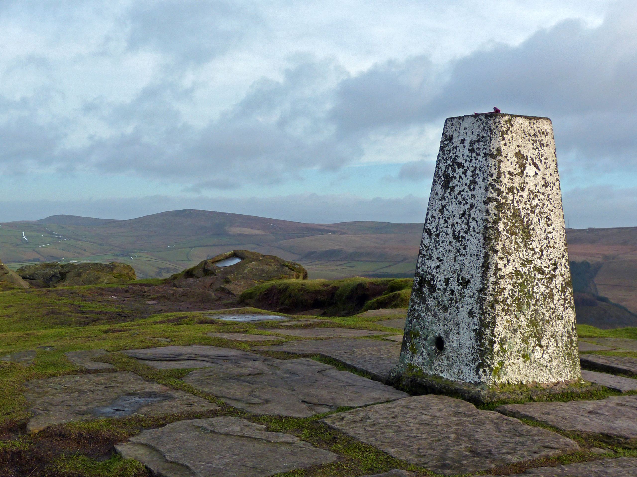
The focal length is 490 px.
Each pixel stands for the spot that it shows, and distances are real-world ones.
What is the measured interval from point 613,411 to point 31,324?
1295cm

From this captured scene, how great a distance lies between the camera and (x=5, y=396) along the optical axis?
160 inches

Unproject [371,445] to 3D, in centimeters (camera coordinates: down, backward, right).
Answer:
(135, -321, 34)

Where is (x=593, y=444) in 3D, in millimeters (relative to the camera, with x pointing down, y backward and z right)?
(1384, -3307, 1844)

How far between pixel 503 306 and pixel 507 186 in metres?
1.08

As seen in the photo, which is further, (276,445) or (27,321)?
(27,321)

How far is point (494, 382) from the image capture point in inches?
165

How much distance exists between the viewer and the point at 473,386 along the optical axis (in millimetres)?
4191

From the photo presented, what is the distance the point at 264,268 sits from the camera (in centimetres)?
2706

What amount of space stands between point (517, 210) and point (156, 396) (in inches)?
140

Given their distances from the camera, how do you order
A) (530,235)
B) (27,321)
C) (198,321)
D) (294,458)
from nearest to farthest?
(294,458)
(530,235)
(198,321)
(27,321)

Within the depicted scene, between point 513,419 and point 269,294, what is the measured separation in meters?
16.3

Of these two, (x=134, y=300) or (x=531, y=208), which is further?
(x=134, y=300)

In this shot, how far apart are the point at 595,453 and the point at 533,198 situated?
7.47 feet

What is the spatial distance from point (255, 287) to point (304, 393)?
54.3 ft

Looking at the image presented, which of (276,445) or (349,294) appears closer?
(276,445)

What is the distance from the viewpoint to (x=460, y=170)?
4.58 m

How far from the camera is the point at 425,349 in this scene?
15.1ft

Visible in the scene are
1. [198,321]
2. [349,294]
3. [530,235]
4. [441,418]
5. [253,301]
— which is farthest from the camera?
[253,301]

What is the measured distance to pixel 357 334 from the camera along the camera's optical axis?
26.6 feet

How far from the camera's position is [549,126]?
15.8 ft

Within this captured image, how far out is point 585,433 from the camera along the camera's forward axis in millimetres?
3459

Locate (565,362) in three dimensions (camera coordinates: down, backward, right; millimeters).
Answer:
(1150, -4578, 2288)
